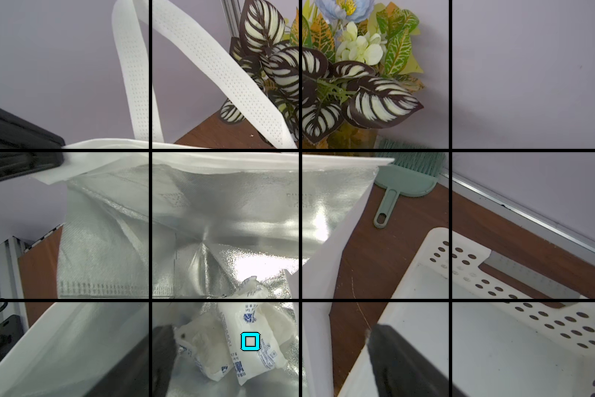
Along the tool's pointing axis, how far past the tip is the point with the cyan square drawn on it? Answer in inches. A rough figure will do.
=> 5 inches.
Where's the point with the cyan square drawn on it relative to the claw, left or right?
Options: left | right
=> left
